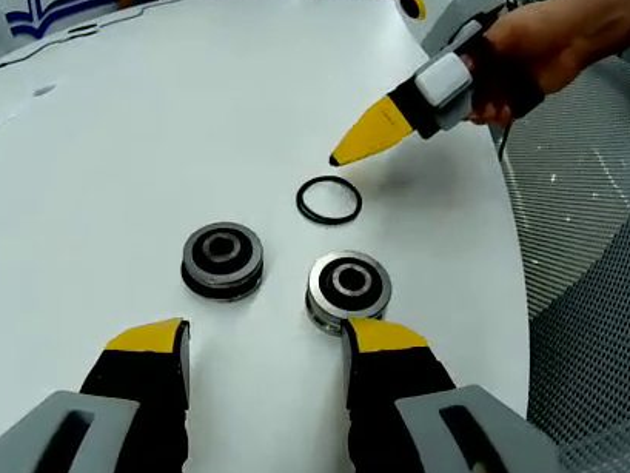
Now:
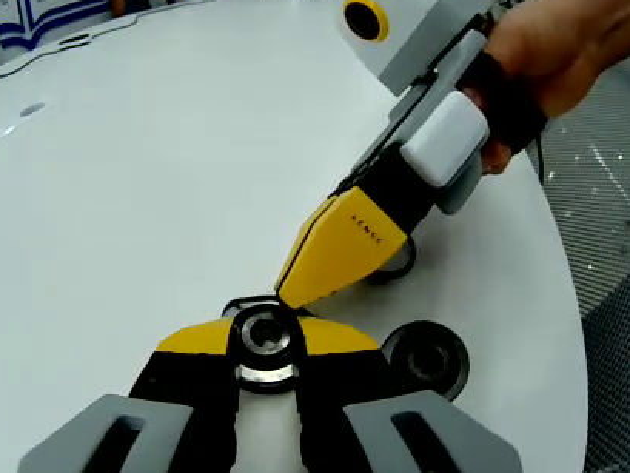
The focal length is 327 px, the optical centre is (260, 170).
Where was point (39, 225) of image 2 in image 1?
[51, 180]
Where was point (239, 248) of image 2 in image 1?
[213, 195]
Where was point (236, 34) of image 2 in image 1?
[234, 27]
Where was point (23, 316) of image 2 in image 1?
[34, 247]
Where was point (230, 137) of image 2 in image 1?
[216, 113]
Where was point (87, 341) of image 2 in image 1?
[84, 262]
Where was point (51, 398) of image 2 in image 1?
[50, 306]
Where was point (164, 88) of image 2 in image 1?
[164, 73]
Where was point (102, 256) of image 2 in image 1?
[103, 201]
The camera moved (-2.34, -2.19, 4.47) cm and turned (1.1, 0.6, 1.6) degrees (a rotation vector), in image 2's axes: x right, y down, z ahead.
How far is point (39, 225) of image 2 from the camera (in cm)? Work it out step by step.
Same point in image 1: (51, 180)
Lens distortion: too large to triangulate
Estimated depth ≈ 19.7 cm
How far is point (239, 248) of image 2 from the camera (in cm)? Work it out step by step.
Same point in image 1: (213, 195)
Lens distortion: small
With the camera's turn undone = (213, 195) rotated by (-1.1, -0.6, -1.6) degrees = (210, 203)
Disparity in y = 203 − 248 = -45 px
Pixels from centre = 203 − 170 = 33 px
Depth = (focal length × move down − pixels from centre × move ahead) ÷ disparity = (327 × (-2.19) − 33 × 4.47) ÷ (-45) = (-716.13 − 147.51) ÷ (-45) = -863.64 ÷ (-45) = 19.2 cm
